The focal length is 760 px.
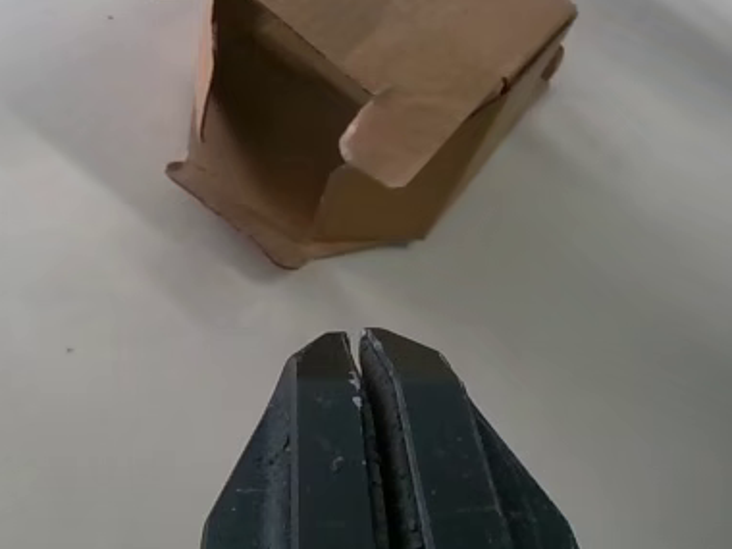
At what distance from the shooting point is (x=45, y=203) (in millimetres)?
219

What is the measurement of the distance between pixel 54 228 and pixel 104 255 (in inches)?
0.67

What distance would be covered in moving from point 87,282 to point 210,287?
0.036 m

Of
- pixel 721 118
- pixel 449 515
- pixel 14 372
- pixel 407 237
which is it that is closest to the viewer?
pixel 449 515

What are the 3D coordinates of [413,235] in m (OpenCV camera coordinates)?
(0.015, -0.013, 0.258)

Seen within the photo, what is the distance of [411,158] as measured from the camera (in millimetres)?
198

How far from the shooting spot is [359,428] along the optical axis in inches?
2.74

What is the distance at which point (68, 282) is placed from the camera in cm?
20.7

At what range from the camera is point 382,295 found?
24.4 cm

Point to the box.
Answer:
(345,49)

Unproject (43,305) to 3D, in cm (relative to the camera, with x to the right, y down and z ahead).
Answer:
(-8.9, 0.8, 20.1)

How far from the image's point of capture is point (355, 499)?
6.2 centimetres

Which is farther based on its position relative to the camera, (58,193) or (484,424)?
(58,193)

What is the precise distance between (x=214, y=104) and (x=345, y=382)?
19.1cm

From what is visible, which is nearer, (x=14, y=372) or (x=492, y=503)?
(x=492, y=503)

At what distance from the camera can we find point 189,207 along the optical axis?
0.774ft

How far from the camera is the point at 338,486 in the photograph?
6.3 centimetres

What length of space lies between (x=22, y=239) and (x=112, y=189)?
0.033m
